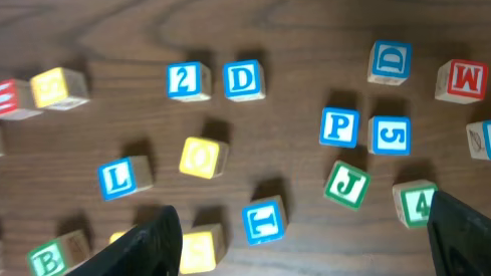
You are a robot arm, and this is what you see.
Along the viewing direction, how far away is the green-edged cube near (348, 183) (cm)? 26.4 centimeters or so.
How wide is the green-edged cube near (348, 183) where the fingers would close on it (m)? Somewhere near 0.031 meters.
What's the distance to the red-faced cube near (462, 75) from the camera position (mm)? I'd say 265 millimeters.
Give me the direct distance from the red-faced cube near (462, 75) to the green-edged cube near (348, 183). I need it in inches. About 5.0 inches.
